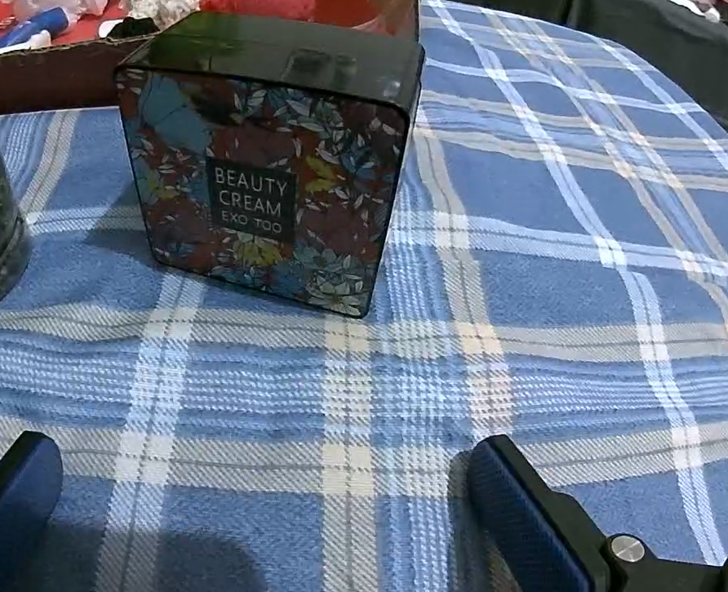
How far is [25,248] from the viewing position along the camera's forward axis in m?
0.132

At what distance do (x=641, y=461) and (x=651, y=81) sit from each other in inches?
13.07

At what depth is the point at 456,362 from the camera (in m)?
0.135

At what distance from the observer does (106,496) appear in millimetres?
94

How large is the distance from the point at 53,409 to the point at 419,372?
94 millimetres

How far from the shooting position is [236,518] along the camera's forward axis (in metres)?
0.098

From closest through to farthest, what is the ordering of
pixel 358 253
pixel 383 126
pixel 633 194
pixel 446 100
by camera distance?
pixel 383 126 → pixel 358 253 → pixel 633 194 → pixel 446 100

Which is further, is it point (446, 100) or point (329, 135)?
point (446, 100)

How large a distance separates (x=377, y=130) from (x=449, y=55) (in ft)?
0.740

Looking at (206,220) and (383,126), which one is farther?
(206,220)

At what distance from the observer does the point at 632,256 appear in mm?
178

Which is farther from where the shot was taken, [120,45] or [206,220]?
[120,45]

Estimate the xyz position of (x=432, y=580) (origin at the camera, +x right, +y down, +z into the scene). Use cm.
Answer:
(1.7, 6.0, 9.6)

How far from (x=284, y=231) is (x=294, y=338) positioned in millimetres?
29

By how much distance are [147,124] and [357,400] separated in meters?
0.084

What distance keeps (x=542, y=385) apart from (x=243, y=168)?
0.318 ft

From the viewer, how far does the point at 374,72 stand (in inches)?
3.98

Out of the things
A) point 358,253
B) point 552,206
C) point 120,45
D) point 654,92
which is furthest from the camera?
point 654,92

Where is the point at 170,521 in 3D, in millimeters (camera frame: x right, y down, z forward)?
(-40, 49, 95)

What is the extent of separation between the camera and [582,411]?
0.129 metres

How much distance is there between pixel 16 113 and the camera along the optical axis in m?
0.172

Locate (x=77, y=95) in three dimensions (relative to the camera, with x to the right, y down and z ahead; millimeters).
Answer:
(-117, -86, 175)

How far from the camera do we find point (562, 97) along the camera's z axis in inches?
10.81
